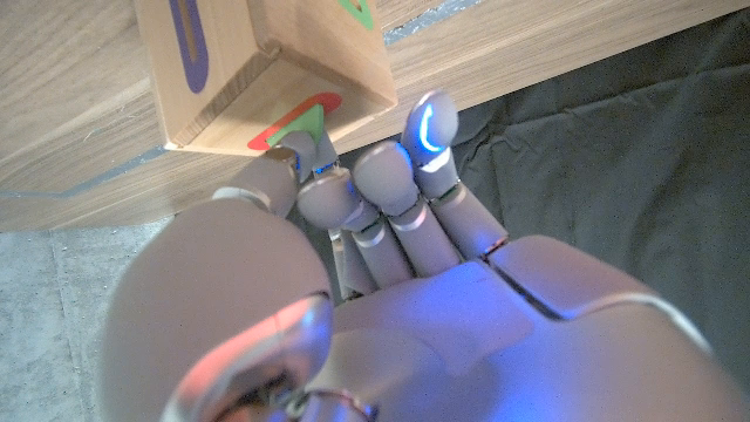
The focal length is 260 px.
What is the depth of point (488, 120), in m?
0.471
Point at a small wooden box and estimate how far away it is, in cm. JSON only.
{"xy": [266, 63], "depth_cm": 9.4}
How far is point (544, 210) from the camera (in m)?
0.465
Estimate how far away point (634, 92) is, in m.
0.421
